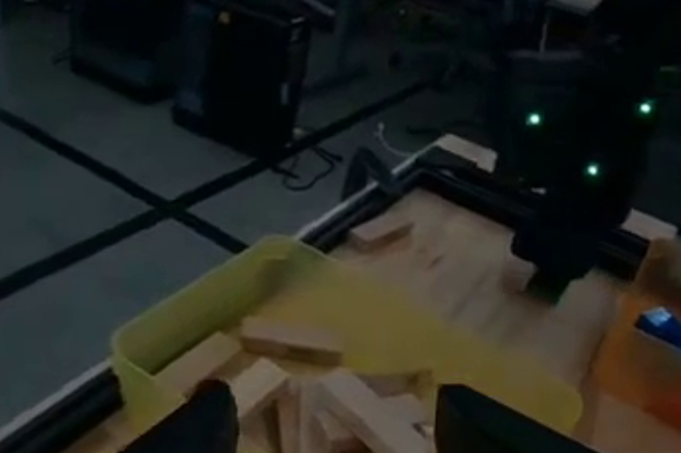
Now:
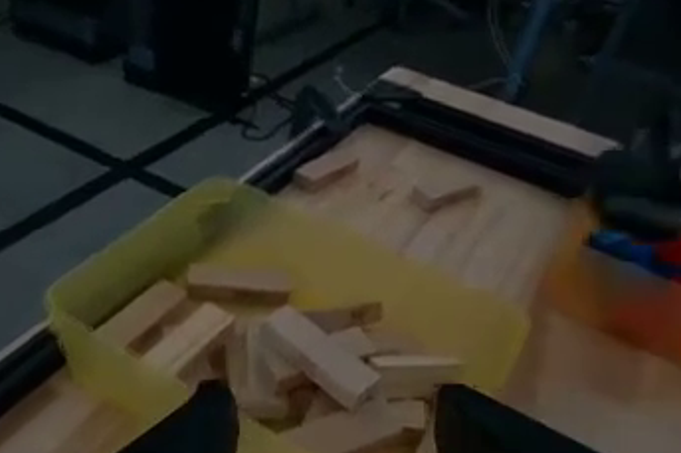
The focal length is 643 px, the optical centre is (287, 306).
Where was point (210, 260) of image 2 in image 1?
[265, 314]
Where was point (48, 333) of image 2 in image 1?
[110, 376]
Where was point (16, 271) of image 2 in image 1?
[54, 301]
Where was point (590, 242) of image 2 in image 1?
[641, 324]
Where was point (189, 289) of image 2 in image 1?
[243, 343]
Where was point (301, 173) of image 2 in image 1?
[356, 233]
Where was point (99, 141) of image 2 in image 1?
[144, 180]
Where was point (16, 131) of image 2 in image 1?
[66, 165]
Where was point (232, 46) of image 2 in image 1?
[280, 98]
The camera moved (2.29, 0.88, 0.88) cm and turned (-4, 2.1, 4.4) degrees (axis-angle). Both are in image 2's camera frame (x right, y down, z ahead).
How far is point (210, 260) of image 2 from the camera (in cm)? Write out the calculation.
In image 1: (265, 314)
Lens distortion: small
Without the rotation = (265, 314) rotated by (4, -2.1, -4.4) degrees = (240, 272)
Disparity in x = 240 − 210 = 30 px
Pixels from centre = 240 − 287 = -47 px
Depth = (focal length × move right − pixels from centre × move ahead) ÷ disparity = (643 × 2.29 − (-47) × 0.88) ÷ 30 = (1472.47 − (-41.36)) ÷ 30 = 1513.83 ÷ 30 = 50.5 cm
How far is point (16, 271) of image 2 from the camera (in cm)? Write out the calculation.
In image 1: (54, 301)
Lens distortion: small
Without the rotation = (54, 301) rotated by (4, -2.1, -4.4) degrees = (25, 275)
Disparity in x = 25 − 16 = 9 px, too small to triangulate
Depth ≈ 172.6 cm
